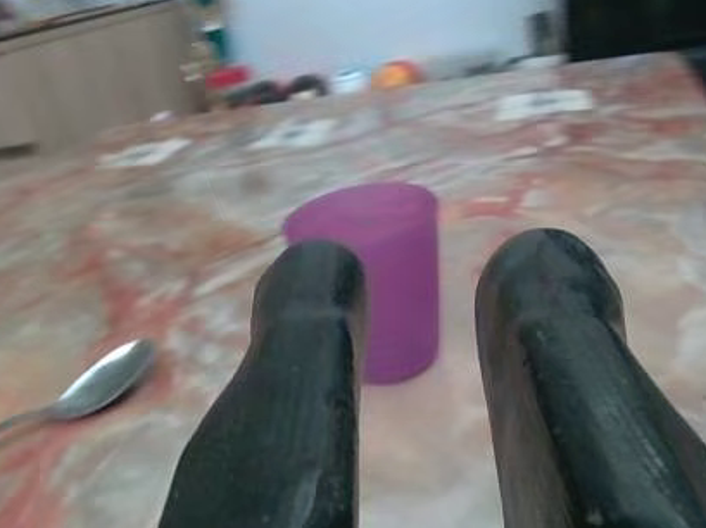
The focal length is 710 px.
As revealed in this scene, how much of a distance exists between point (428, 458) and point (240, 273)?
0.244 m

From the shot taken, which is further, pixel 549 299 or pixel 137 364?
pixel 137 364

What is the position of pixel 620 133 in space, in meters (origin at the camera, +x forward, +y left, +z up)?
(0.619, -0.242, 0.117)

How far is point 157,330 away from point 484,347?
14.49 inches

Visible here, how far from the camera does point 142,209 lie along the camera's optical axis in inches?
27.03

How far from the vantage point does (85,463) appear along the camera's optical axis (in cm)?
33.2

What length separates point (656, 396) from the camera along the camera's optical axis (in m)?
0.067

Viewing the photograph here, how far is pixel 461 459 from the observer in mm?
285

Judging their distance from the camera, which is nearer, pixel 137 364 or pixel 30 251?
pixel 137 364

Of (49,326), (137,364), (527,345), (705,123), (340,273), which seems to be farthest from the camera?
(705,123)

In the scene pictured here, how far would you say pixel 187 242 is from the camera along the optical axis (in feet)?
1.894

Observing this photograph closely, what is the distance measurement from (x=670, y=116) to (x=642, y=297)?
34.6 cm

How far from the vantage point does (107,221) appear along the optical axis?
2.212 ft

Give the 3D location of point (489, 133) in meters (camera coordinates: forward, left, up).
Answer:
(0.688, -0.136, 0.129)

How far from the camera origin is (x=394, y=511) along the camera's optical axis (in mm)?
267

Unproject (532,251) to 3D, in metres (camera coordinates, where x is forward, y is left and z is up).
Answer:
(0.096, -0.025, 0.002)

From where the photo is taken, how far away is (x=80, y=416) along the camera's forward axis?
36.5 centimetres

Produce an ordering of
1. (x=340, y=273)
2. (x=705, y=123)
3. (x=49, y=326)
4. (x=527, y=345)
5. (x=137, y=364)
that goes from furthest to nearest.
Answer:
1. (x=705, y=123)
2. (x=49, y=326)
3. (x=137, y=364)
4. (x=340, y=273)
5. (x=527, y=345)

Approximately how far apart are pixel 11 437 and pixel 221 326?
12.5 centimetres

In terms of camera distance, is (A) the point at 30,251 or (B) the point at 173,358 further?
(A) the point at 30,251

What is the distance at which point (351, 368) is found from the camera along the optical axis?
0.259 feet

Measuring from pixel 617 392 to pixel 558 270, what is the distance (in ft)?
0.086

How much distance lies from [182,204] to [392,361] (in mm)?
402
